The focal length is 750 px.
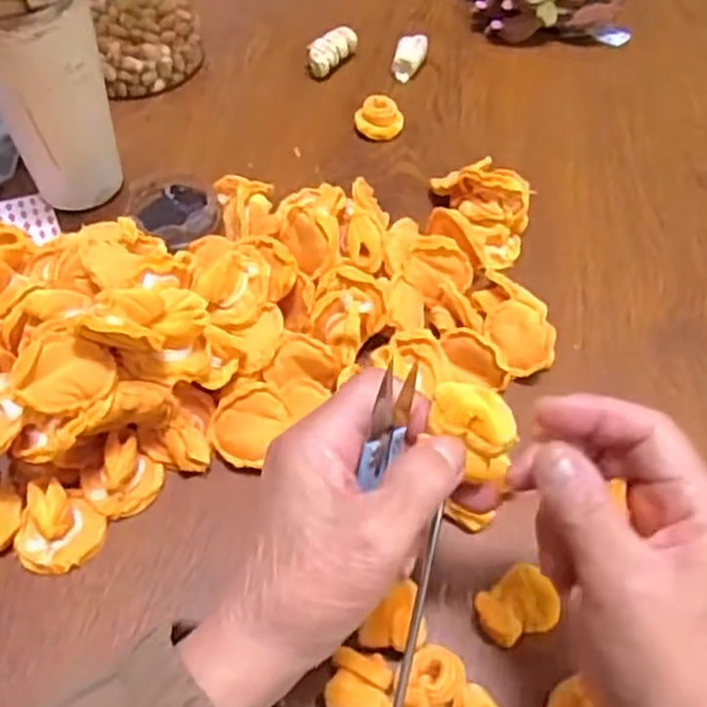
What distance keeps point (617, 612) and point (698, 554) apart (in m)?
0.037

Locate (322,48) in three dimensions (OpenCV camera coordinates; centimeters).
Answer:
(-2.7, -26.8, 66.1)

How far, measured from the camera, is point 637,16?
740mm

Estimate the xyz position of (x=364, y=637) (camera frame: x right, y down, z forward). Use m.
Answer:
(0.005, 0.138, 0.366)

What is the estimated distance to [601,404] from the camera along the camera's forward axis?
286 millimetres

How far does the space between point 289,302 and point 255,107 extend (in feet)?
0.809

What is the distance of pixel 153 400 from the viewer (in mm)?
403

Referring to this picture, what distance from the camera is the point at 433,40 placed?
0.707 m

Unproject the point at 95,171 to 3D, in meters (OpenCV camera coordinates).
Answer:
(-0.184, -0.129, 0.536)

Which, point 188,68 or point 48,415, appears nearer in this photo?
point 48,415

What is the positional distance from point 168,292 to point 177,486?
11.1 centimetres

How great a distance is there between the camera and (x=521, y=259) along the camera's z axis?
0.544 m

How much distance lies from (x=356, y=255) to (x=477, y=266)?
8.5cm

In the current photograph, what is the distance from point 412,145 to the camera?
621mm

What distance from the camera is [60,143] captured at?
504 millimetres

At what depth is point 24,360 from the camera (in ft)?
1.231

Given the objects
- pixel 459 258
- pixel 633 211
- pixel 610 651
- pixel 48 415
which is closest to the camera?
pixel 610 651

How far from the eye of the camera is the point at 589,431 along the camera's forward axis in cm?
28.6

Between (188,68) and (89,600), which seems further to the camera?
(188,68)

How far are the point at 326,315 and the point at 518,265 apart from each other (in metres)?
0.165

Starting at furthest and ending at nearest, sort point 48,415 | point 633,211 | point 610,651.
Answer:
point 633,211, point 48,415, point 610,651

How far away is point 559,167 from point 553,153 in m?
0.017

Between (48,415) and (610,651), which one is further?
(48,415)
